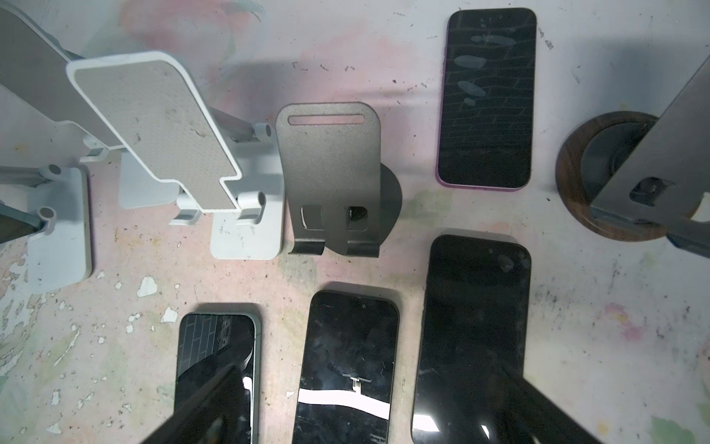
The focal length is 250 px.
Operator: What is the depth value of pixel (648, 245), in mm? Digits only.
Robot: 182
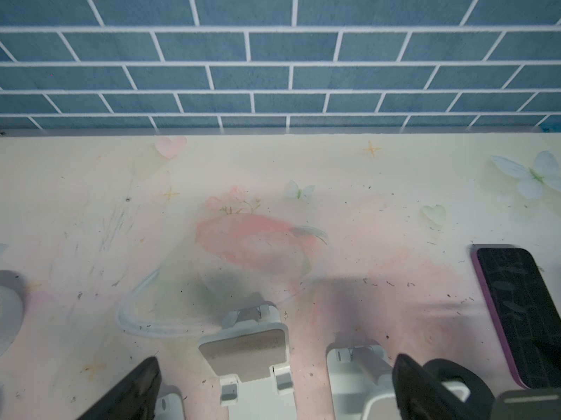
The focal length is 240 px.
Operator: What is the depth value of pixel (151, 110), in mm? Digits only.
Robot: 426
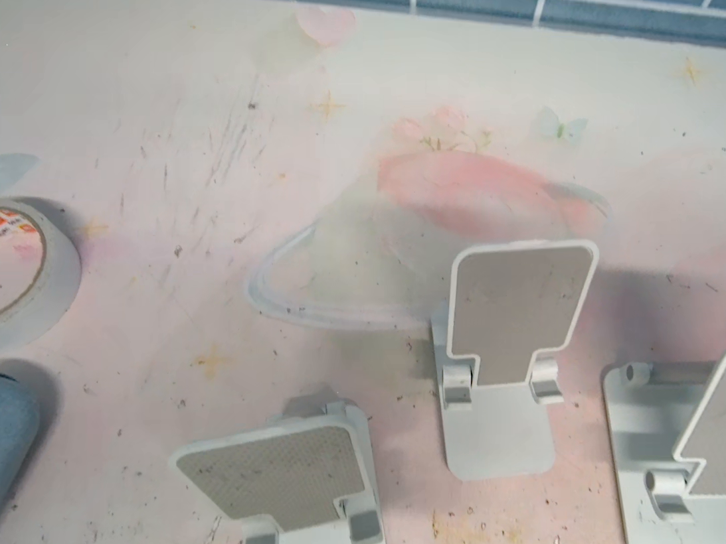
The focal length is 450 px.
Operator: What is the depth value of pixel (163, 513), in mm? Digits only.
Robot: 261
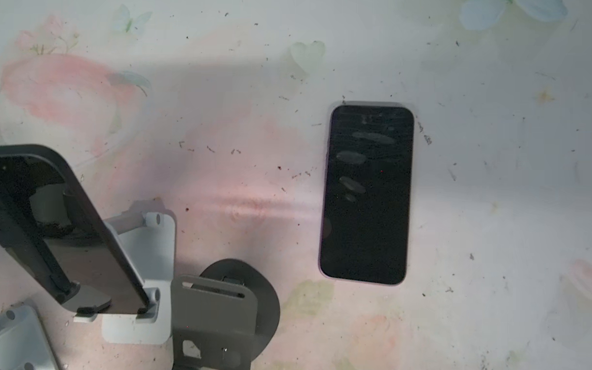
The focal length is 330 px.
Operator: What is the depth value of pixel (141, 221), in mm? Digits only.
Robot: 277
